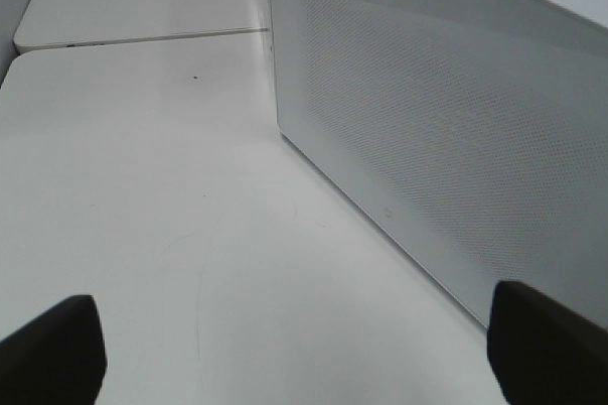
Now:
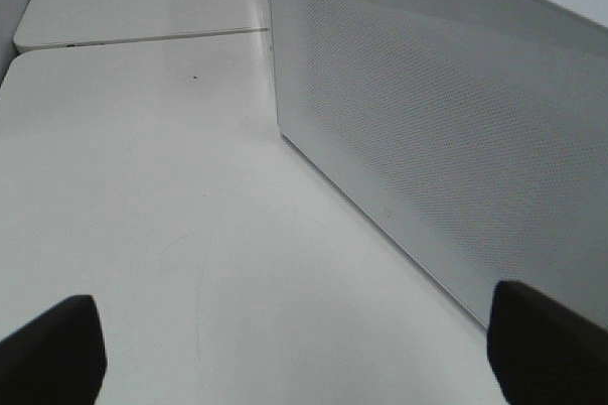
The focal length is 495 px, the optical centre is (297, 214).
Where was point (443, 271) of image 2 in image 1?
[443, 271]
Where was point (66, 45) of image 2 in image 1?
[67, 45]
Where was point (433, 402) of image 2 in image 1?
[433, 402]
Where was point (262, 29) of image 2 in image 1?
[262, 29]
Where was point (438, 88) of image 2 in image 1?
[439, 87]
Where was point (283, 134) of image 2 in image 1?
[283, 134]
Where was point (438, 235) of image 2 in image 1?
[438, 235]
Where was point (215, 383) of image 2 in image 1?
[216, 383]
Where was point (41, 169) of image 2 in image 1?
[42, 169]
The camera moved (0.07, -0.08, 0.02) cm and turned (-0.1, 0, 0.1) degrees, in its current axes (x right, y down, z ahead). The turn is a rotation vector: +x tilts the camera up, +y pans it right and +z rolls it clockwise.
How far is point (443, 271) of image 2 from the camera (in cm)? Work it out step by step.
Match in image 1: (443, 271)
Lens distortion: small
With the camera's turn undone = (443, 271) rotated by (0.1, 0, -0.1) degrees = (443, 270)
Shift in y = 270 - 271 = -1 px, too small to triangulate
Estimated depth ≈ 40.8 cm
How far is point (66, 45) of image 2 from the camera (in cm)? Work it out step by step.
Match in image 1: (67, 45)
Lens distortion: small
With the camera's turn undone = (67, 45) rotated by (0.1, 0, -0.1) degrees = (67, 44)
Shift in x = 67 - 66 = 1 px, too small to triangulate
Estimated depth ≈ 69.1 cm
